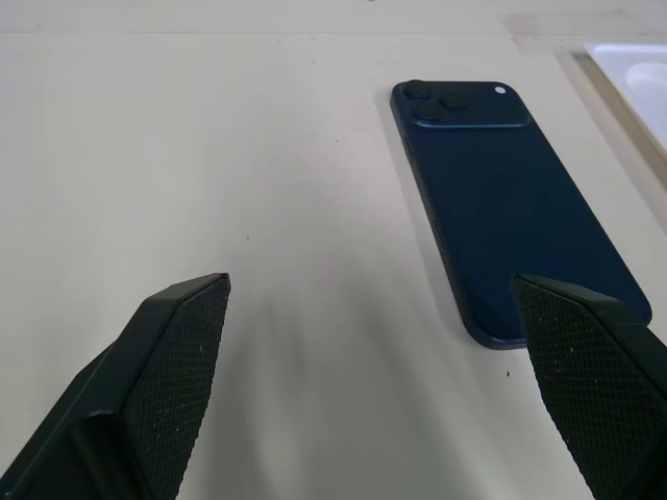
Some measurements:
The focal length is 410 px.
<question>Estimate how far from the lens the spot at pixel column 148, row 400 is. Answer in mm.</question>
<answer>approx. 62 millimetres</answer>
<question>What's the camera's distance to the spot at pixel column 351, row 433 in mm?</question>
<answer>approx. 124 millimetres</answer>
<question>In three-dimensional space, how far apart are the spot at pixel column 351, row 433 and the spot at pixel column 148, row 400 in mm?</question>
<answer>approx. 78 millimetres</answer>
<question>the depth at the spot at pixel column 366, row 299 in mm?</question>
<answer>approx. 150 millimetres</answer>
